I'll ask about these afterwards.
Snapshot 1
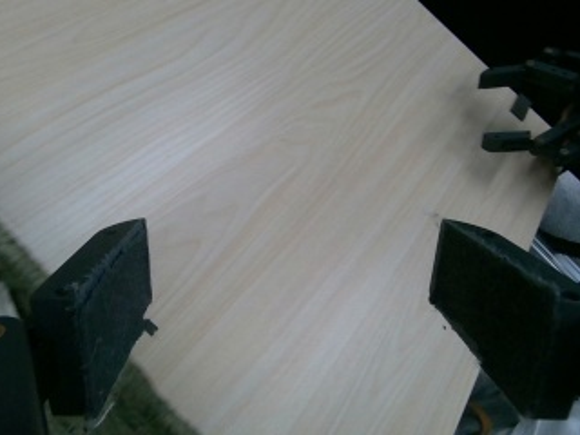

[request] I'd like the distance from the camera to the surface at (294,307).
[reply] 289 mm
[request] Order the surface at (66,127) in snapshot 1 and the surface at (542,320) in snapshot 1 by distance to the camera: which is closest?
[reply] the surface at (542,320) in snapshot 1
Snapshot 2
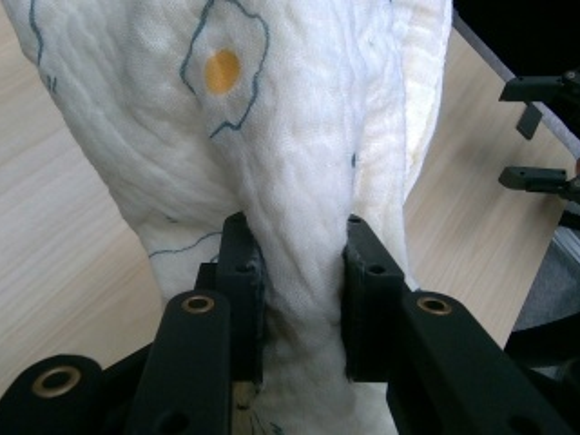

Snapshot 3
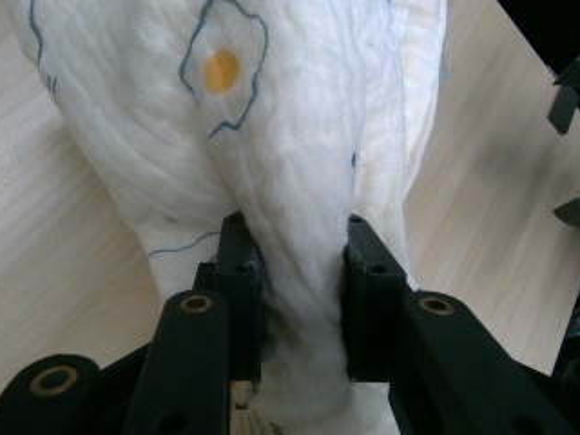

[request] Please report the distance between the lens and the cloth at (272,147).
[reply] 81 mm
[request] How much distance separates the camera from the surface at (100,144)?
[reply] 94 mm
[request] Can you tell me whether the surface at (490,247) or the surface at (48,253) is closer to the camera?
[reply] the surface at (48,253)
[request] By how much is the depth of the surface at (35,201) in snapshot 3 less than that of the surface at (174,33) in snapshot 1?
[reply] 195 mm
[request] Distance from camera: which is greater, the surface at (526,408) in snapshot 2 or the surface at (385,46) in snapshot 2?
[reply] the surface at (385,46) in snapshot 2
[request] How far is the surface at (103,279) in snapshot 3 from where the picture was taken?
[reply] 155 mm
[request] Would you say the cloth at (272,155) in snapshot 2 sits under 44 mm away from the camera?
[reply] no
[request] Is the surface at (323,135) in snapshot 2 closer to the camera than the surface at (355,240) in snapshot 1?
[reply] yes
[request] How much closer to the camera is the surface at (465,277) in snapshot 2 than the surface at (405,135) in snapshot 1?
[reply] 60 mm
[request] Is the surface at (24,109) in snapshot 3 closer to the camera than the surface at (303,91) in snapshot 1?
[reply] yes
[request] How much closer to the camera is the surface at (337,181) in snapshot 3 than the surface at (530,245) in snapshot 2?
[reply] 316 mm
